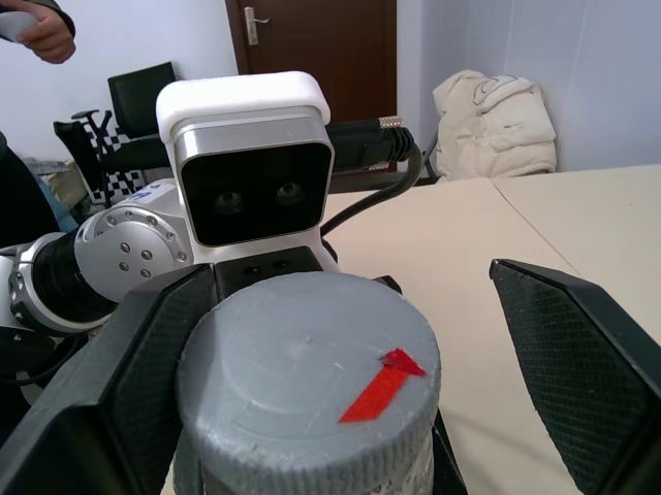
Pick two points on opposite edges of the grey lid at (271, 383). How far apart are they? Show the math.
Actual size ≈ 4.5 cm
Opposite edges: (177, 383), (439, 383)
Size in pixels = 439 - 177 = 262 px
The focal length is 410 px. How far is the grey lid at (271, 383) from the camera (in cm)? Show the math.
Depth = focal length * actual size / size in pixels = 410 * 4.5 / 262 = 7.0 cm
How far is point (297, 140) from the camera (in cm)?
10.9
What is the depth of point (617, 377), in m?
0.060
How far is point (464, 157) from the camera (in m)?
1.104
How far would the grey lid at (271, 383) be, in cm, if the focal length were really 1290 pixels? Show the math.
Depth = focal length * actual size / size in pixels = 1290 * 4.5 / 262 = 22.2 cm
